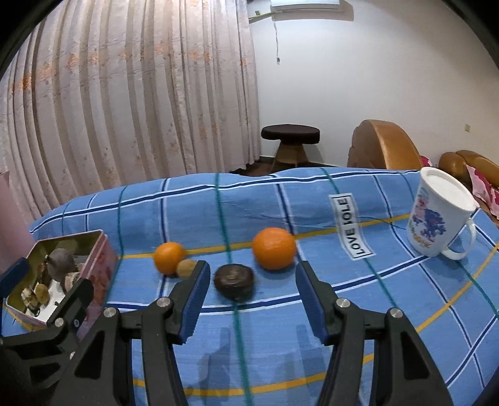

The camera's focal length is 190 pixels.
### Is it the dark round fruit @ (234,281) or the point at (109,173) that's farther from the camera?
point at (109,173)

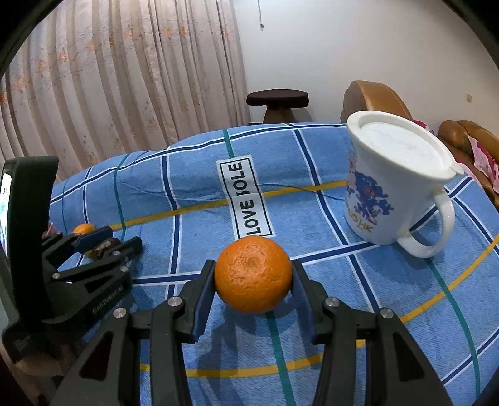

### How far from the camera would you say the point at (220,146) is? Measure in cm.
20.4

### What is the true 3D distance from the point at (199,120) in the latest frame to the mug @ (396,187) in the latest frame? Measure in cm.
173.6

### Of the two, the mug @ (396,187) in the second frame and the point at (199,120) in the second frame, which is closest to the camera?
mug @ (396,187) in the second frame

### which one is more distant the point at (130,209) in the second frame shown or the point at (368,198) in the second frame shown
point at (130,209) in the second frame shown

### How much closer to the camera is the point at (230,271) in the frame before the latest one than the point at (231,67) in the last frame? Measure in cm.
144.3

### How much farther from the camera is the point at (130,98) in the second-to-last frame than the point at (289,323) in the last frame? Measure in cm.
67.0

